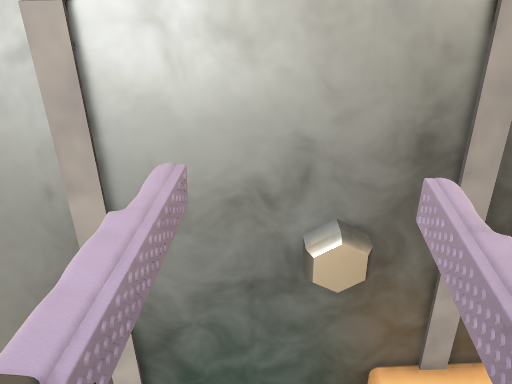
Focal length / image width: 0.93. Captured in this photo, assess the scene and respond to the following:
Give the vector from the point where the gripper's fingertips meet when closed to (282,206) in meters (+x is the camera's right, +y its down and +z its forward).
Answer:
(0.008, 0.013, 0.263)

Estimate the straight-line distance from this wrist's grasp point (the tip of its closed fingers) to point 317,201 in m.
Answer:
0.265

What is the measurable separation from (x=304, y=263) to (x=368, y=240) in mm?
62

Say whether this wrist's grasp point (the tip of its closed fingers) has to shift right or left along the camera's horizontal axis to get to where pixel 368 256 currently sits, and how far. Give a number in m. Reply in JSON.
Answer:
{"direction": "right", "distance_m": 0.084}

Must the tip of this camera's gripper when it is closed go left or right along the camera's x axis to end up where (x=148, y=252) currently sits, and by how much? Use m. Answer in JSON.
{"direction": "left", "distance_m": 0.044}

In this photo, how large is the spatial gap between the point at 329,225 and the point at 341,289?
0.201 feet

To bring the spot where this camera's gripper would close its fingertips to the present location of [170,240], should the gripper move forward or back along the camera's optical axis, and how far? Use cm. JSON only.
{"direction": "back", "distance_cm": 1.9}

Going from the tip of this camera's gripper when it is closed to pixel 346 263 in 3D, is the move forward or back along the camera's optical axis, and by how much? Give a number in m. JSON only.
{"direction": "forward", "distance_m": 0.260}

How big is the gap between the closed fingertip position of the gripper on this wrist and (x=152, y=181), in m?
0.052

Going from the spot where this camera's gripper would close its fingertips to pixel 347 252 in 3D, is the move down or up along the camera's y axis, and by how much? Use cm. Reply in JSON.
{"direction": "down", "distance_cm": 5.3}

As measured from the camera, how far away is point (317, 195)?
1.397ft

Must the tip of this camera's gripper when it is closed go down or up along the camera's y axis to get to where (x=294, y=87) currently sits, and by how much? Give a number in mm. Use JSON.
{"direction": "up", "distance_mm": 83}

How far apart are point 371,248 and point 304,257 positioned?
6.1 cm

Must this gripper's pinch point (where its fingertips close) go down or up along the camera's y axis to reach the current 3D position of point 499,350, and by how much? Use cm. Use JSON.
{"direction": "down", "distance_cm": 3.3}

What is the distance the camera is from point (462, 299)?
12.0 cm

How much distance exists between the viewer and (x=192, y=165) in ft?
1.333

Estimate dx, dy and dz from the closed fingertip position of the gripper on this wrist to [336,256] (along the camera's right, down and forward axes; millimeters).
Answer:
(55, 57, 256)

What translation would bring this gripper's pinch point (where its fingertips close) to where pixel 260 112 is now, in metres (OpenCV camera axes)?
(-0.013, -0.064, 0.218)

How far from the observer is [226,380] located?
21.36 inches

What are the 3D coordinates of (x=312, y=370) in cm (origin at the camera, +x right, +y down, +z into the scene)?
(6.4, 20.3, 54.0)
